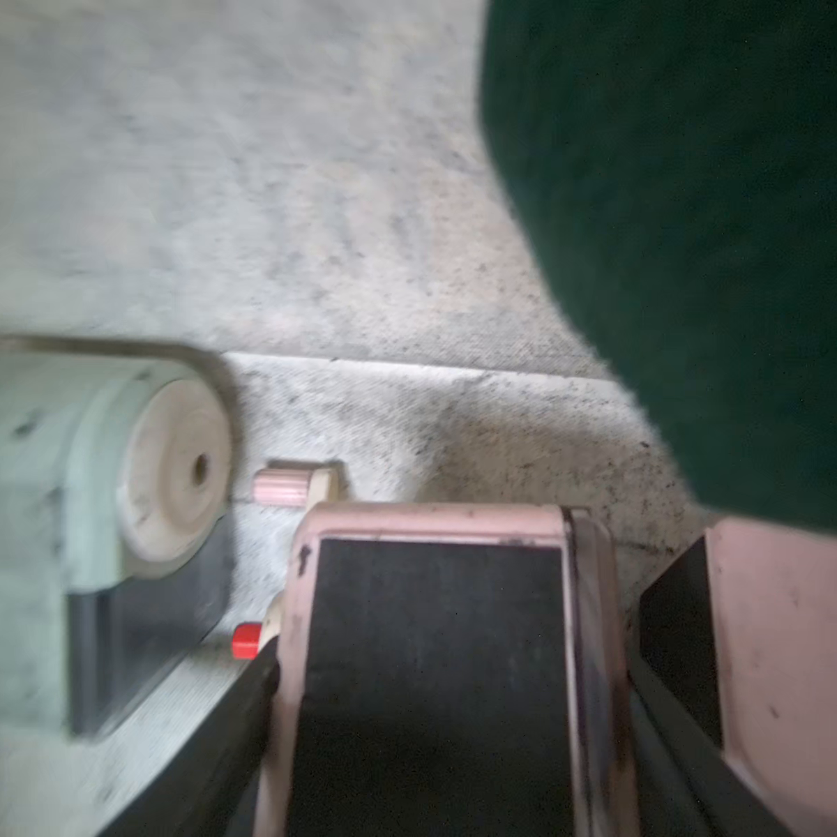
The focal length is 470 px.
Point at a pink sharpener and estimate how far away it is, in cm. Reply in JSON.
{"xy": [436, 524], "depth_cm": 7.5}
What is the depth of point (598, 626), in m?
0.070
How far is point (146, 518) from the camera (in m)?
0.112
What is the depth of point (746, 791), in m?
0.056
